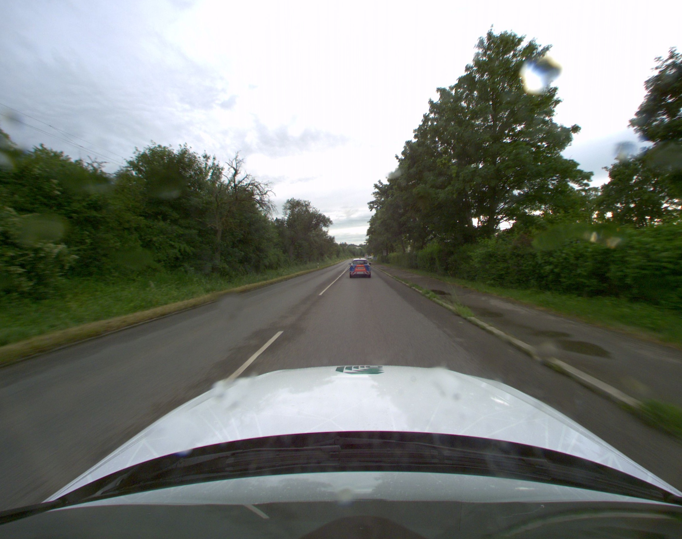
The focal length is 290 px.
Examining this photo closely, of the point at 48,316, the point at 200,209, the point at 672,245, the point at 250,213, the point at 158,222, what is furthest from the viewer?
the point at 250,213

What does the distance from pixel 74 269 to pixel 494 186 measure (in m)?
21.0

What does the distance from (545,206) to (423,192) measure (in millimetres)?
7496

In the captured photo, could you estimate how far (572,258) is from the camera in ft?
26.5

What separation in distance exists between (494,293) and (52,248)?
15271mm

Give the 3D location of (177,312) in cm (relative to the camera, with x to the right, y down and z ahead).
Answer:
(-529, 134, 965)

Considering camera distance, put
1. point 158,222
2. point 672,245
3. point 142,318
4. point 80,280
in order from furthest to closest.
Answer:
1. point 158,222
2. point 80,280
3. point 142,318
4. point 672,245

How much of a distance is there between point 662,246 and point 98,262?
1827cm

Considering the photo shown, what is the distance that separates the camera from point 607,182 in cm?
2723

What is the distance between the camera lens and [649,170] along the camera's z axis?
23.9m

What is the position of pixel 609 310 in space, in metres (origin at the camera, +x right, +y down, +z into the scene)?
(5.65, 0.86, 5.77)

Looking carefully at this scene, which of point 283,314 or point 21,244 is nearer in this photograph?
point 283,314

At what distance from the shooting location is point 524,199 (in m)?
16.9

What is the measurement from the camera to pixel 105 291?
11969mm

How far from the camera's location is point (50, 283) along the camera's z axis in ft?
34.2

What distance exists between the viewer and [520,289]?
1003 cm

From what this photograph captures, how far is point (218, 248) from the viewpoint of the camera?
21.2 m

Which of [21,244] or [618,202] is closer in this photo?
[21,244]

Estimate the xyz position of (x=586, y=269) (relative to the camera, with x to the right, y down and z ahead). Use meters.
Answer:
(6.85, 0.01, 7.65)

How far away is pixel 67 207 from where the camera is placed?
12257mm

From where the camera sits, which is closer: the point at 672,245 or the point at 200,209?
the point at 672,245

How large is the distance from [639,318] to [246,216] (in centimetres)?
2393

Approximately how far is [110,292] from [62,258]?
6.12 ft
